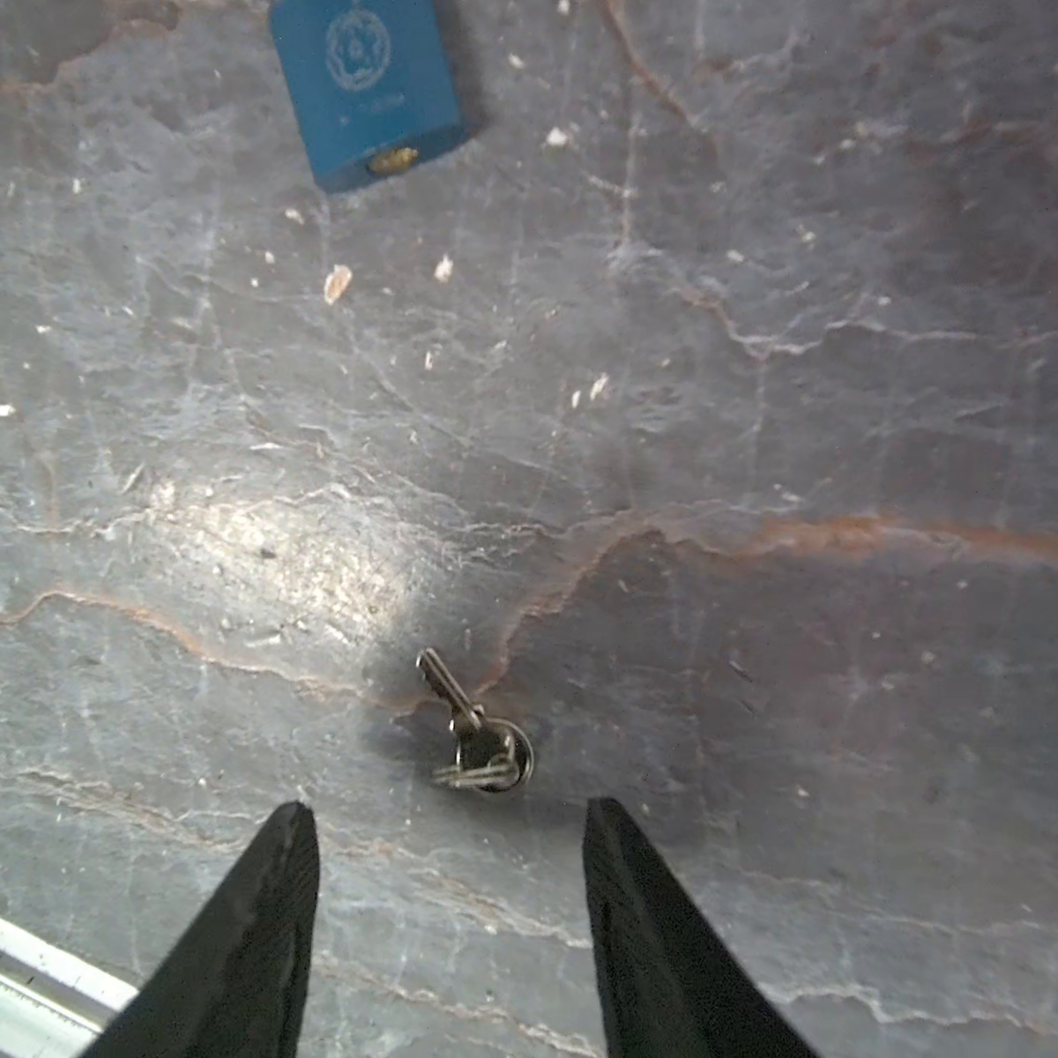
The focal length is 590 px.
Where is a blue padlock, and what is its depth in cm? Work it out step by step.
Location: (363, 60)
Edge pixels: (292, 101), (445, 56)
Apparent size = √((445 − 292)² + (101 − 56)²) = 159 px
True size ≈ 2.4 cm
Depth = focal length × true size / apparent size = 590 × 2.4 / 159 = 8.9 cm
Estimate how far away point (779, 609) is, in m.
0.102
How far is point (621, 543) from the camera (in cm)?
10.4
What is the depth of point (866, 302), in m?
0.092
